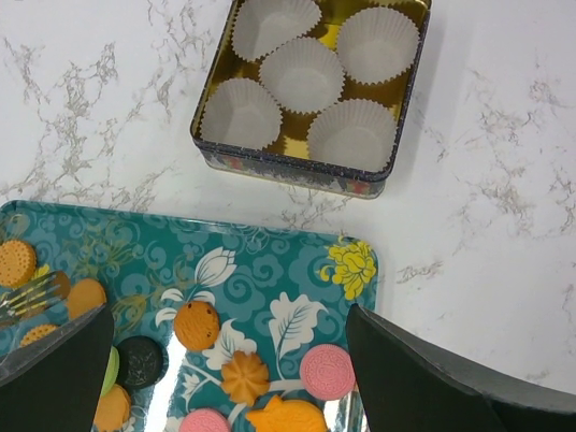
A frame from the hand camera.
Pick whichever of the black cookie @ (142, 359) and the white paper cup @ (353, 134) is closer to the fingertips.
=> black cookie
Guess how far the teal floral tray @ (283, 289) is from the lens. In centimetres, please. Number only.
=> 36.6
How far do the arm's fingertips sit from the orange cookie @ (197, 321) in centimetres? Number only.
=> 22.3
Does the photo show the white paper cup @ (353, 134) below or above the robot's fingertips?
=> above
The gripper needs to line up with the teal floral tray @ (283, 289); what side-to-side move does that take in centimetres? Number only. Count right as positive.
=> +4.7
